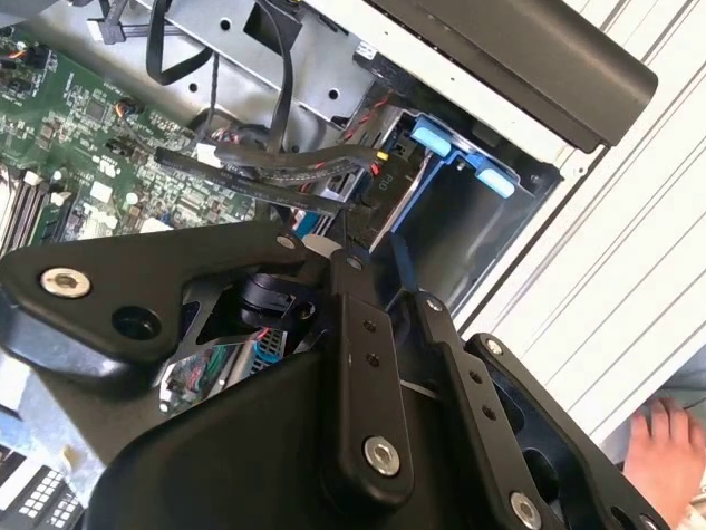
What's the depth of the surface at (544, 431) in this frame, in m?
0.10m.

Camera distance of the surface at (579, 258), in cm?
37cm.

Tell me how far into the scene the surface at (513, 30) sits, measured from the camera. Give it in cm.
15cm.

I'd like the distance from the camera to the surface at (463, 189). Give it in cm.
27cm.

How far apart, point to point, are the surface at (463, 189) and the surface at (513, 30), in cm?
12cm.

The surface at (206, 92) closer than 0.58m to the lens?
Yes.

